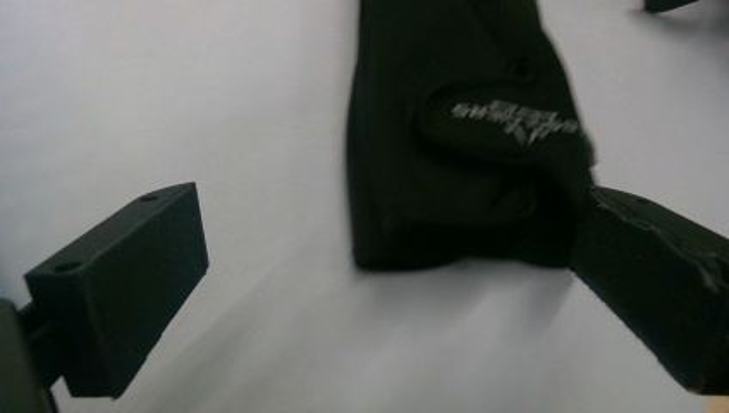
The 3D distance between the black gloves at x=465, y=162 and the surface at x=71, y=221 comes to 0.14 m.
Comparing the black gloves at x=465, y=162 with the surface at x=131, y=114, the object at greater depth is the surface at x=131, y=114.
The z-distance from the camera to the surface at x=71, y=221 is 0.14 m.
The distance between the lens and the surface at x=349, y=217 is 0.15 m.
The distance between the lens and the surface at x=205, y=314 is 0.13 m.
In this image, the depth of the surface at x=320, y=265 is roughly 0.14 m.
